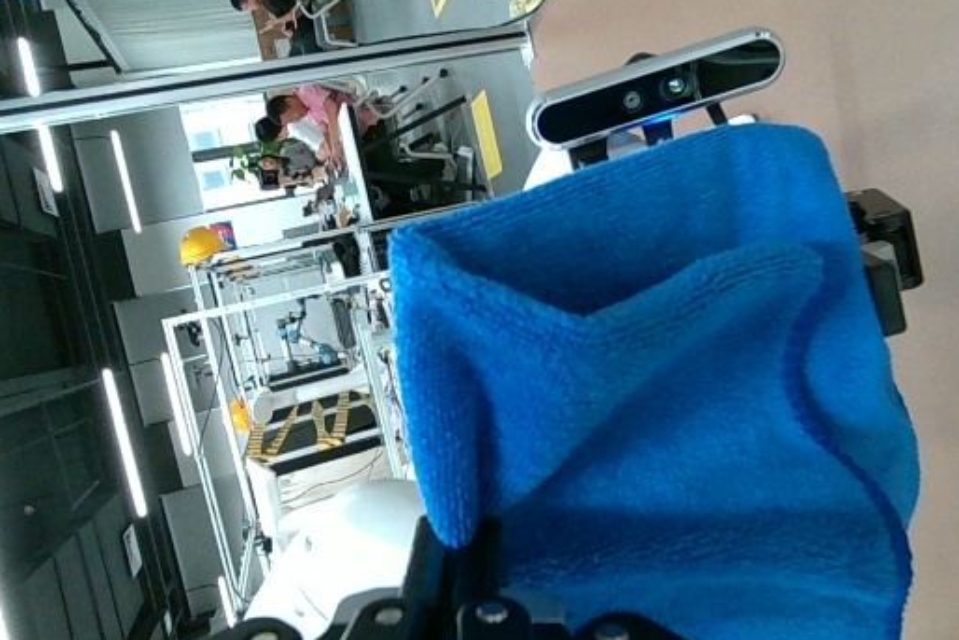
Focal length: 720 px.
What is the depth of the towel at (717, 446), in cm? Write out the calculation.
Physical size ≈ 10.4 cm
Edge pixels: (434, 527), (900, 394)
Apparent size = √((900 − 434)² + (527 − 394)²) = 485 px
Depth = focal length × physical size / apparent size = 720 × 10.4 / 485 = 15.4 cm
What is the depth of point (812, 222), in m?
0.152
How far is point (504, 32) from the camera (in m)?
1.342
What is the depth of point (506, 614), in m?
0.116
